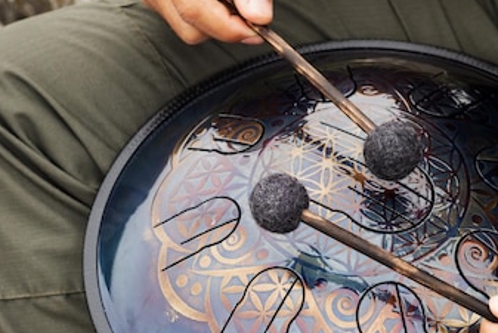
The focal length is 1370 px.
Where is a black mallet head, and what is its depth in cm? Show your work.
Location: (393, 150)
Edges: (373, 173), (414, 125)
Size in the image = sqrt((414 - 373)^2 + (173 - 125)^2) = 63 px
Real size: about 3.9 cm
Depth = focal length * real size / size in the image = 1370 * 3.9 / 63 = 84.8 cm
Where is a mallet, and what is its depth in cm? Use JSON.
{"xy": [293, 209], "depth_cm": 78.9}
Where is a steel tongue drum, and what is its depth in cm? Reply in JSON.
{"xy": [324, 299], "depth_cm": 84.9}
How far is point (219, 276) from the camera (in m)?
0.86
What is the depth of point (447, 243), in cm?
86.5
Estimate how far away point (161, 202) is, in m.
0.91
